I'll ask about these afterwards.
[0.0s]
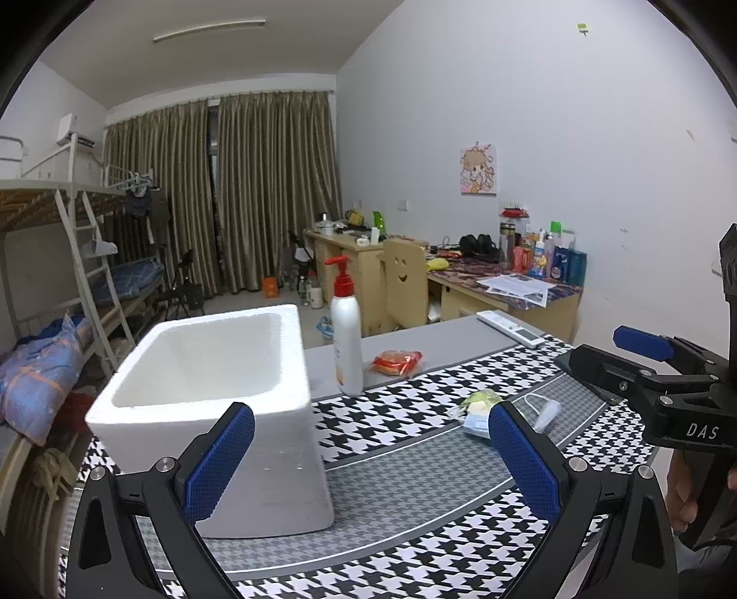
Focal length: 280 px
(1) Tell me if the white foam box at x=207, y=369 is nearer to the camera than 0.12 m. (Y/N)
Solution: N
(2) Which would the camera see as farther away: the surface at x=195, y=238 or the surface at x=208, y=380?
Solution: The surface at x=195, y=238
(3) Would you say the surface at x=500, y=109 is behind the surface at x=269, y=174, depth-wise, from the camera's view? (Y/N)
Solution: N
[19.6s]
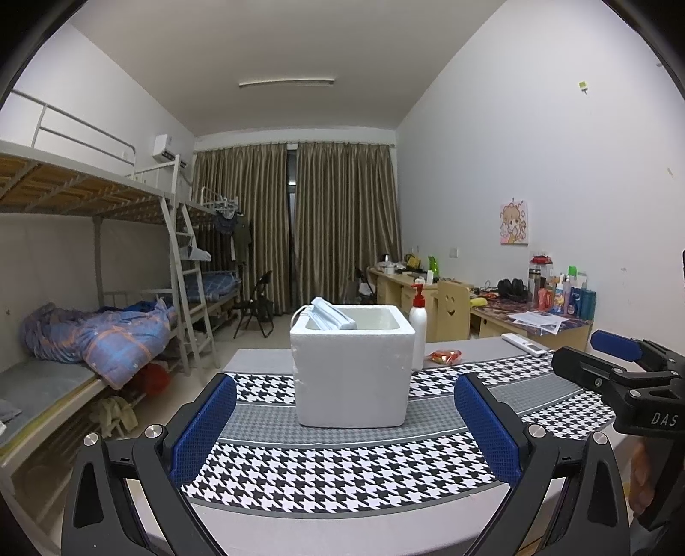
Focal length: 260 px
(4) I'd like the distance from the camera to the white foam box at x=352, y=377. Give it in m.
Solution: 0.36 m
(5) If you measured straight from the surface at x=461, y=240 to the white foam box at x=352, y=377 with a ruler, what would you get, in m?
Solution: 2.27 m
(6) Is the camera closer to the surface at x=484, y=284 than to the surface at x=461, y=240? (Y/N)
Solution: Y
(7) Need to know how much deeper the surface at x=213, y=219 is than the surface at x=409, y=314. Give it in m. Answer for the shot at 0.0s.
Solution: 1.75 m
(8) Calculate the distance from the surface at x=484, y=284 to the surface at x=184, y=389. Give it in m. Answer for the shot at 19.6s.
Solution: 2.51 m
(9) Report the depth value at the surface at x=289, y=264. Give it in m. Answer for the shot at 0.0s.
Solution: 3.28 m
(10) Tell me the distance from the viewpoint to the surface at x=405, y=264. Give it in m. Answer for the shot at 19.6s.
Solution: 3.26 m
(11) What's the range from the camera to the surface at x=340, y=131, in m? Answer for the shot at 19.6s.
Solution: 3.66 m
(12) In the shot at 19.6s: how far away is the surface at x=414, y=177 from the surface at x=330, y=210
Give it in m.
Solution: 1.34 m
